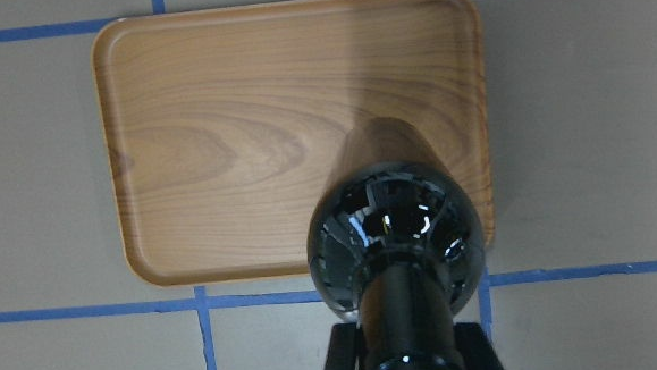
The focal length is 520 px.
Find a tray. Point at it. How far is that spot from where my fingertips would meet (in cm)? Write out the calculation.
Where the fingertips would meet: pixel (405, 355), depth ≈ 16.0 cm
Tray: pixel (232, 106), depth ≈ 43.0 cm
Forward = object depth − fingertip depth = 43.0 − 16.0 = 27.0 cm
Right of the fingertips ≈ -12.2 cm
Down from the fingertips ≈ -10.6 cm
Distance = √(forward² + right² + down²) = √(27.0² + (-12.2)² + (-10.6)²) = 31.5 cm
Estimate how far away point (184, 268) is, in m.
0.452
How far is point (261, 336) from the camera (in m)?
0.462
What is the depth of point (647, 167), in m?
0.432
